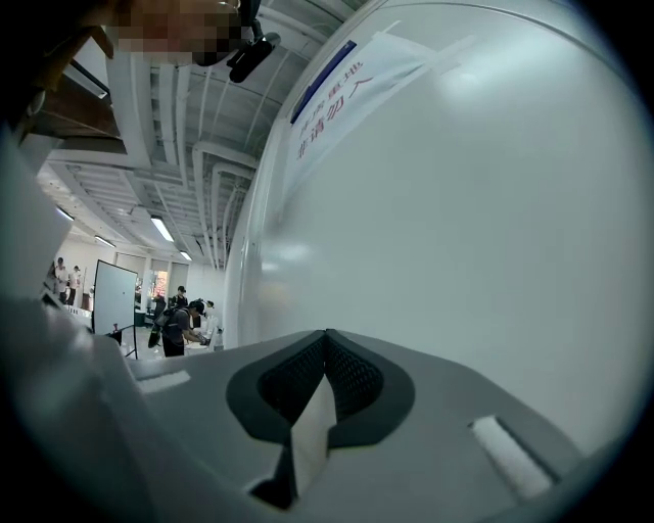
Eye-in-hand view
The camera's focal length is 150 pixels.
In terms of distance from the camera, by what margin does point <227, 152> exceed point <366, 233>? [inches] Just the number.
30.4

In terms of distance from the camera, by what margin does point <273, 222> exceed point <416, 174>? [inches] Just the number.
9.4

In terms of distance from the camera, by what margin does point <292, 209> exceed point <316, 256>? [inches] Just the number.
2.8

How far is point <415, 234> from me, looking through this camera? [inches] Just the number.
3.1

Calculate the distance from point <366, 233> to point <273, 222>. [inches] Just the number.
10.4

